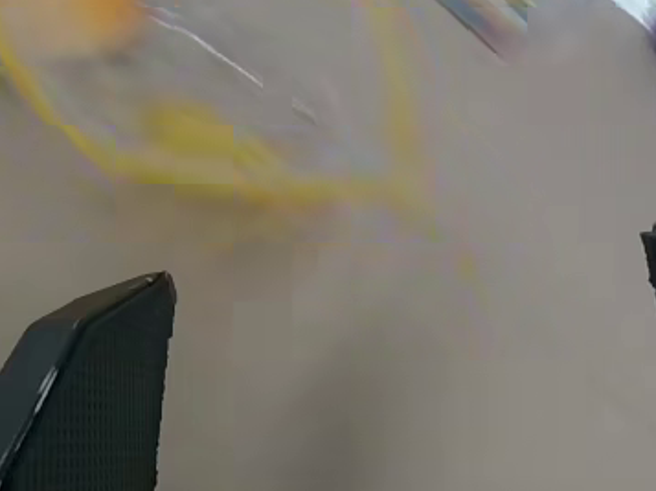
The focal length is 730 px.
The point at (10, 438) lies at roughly 0.064 m from the camera.
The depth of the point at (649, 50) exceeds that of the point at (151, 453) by 0.405 m.
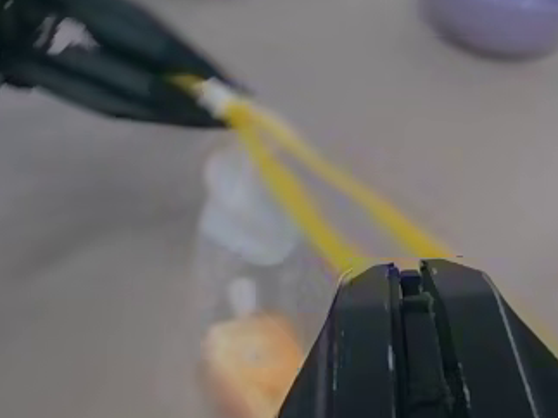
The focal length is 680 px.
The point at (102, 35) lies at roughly 0.219 m from the camera.
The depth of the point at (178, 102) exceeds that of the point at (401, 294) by 0.147 m.
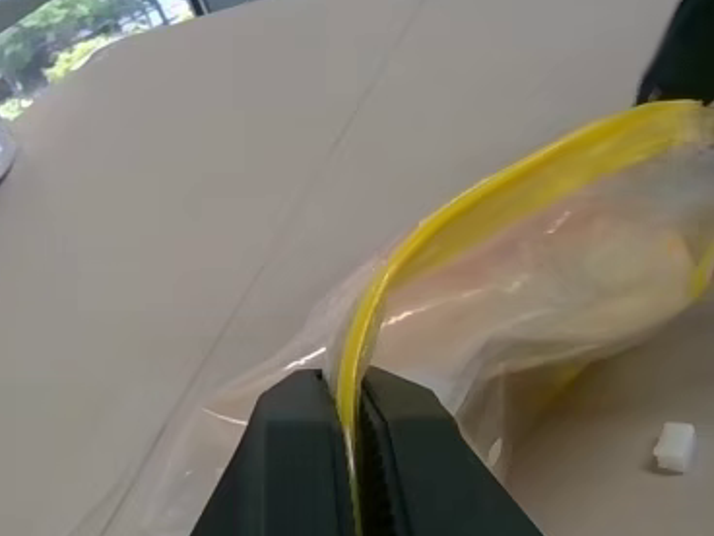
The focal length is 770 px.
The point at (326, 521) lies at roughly 0.066 m from the camera.
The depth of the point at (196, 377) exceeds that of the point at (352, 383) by 0.196 m.
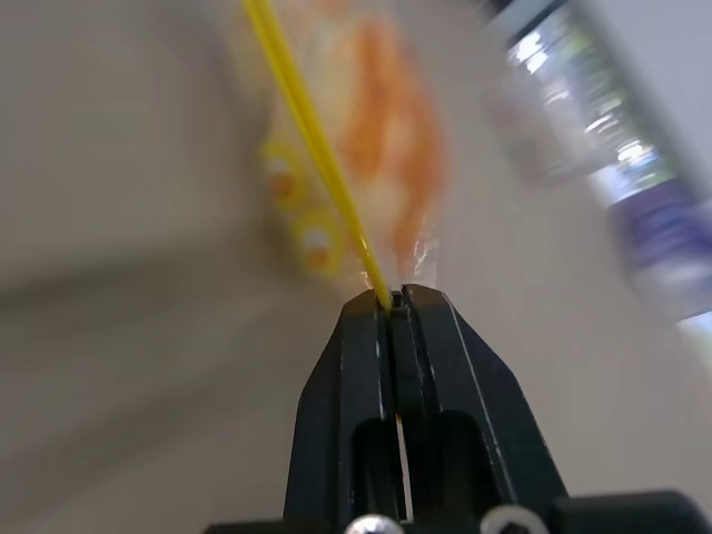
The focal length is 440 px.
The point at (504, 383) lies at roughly 0.065 m from the camera.
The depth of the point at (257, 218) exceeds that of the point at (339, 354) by 0.066 m.
